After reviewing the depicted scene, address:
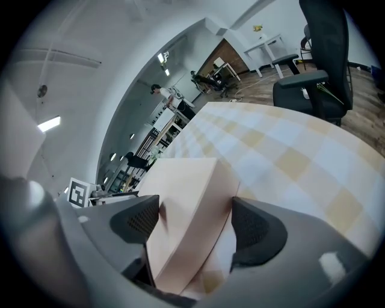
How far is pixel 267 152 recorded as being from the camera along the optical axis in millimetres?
101

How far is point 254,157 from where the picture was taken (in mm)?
113

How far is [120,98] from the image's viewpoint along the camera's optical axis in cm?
171.7

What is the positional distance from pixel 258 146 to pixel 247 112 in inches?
3.98

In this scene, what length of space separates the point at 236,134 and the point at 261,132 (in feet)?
0.16

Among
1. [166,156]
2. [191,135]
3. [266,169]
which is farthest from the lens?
[166,156]

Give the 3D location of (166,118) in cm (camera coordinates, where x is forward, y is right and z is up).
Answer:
(205.7, -66.9, 82.6)

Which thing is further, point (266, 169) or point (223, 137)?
point (223, 137)

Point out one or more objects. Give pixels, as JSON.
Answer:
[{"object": "thick beige box", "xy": [180, 198]}]

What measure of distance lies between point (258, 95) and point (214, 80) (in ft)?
4.40

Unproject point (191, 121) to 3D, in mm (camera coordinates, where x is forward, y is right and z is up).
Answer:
(484, -14, 172)

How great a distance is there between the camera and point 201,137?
0.28 m

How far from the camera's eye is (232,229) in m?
0.08

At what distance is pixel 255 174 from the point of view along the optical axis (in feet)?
0.33

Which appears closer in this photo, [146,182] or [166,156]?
[146,182]

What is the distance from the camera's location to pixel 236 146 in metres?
0.15

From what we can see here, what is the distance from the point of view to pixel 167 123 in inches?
84.92

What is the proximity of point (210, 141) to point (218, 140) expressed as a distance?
2.7 centimetres
